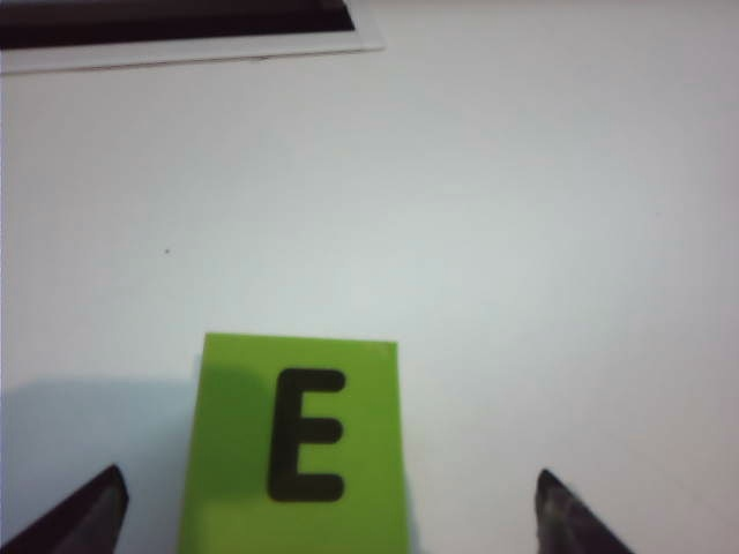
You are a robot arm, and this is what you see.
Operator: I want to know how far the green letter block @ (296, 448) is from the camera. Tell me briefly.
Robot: The distance from the camera to the green letter block @ (296, 448) is 4.8 in.
